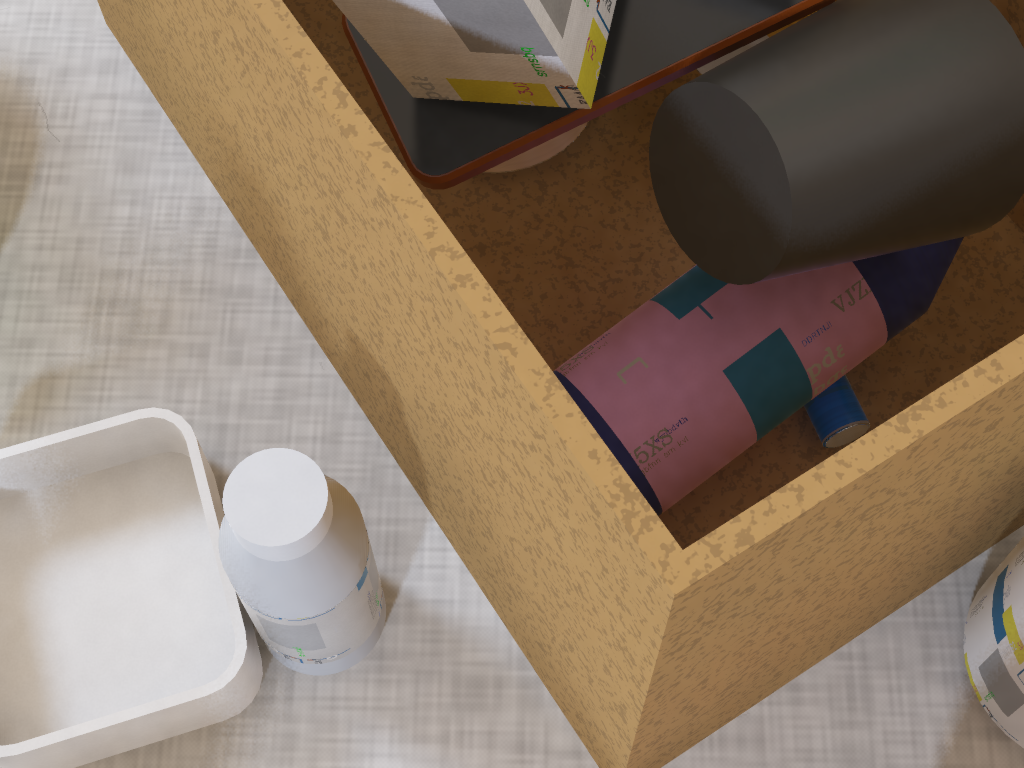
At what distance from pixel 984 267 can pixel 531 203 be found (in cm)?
17.6

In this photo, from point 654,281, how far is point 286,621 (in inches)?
8.08

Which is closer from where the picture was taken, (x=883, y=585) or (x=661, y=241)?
(x=883, y=585)

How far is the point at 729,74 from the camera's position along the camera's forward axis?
43.1 centimetres

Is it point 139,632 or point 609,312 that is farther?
point 609,312

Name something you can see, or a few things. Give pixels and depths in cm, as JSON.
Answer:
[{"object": "bottle", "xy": [301, 562], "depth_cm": 45.5}]

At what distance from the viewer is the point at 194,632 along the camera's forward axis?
21.30 inches

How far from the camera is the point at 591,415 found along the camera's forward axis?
505mm

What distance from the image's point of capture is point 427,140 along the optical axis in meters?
0.47

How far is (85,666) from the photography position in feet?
1.76

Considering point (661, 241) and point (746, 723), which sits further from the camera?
point (661, 241)

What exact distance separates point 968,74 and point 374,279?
0.18m

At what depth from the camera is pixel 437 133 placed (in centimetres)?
46.7

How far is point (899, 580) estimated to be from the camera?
0.49m

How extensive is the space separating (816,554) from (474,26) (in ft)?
0.54

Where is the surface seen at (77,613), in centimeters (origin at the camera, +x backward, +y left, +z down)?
(-54.4, 15.1, 8.0)

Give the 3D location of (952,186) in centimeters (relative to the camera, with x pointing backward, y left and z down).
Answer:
(-44.5, -12.5, -5.6)

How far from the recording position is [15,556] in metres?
0.55
